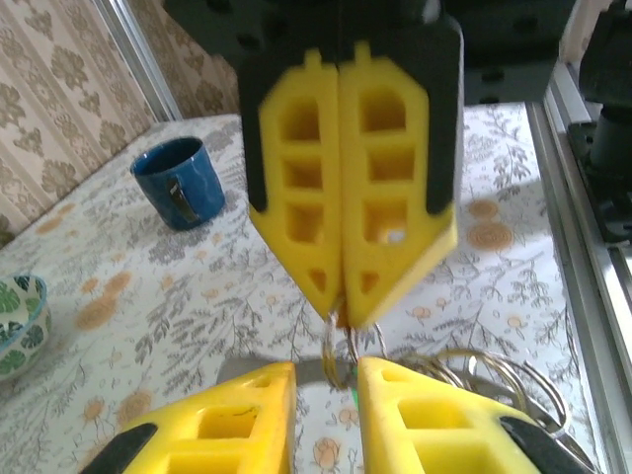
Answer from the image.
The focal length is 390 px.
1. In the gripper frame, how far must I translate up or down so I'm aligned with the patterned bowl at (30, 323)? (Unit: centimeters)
Shift 14 cm down.
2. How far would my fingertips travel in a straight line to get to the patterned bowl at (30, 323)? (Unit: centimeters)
Around 35 cm to the patterned bowl at (30, 323).
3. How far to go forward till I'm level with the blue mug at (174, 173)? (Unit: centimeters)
34 cm from the fingertips.
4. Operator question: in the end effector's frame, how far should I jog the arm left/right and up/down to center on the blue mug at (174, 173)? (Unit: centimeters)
The gripper should go 16 cm to the left and 5 cm down.
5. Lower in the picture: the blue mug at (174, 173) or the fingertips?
In the picture, the fingertips appear lower than the blue mug at (174, 173).
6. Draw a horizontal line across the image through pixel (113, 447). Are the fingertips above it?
Yes.
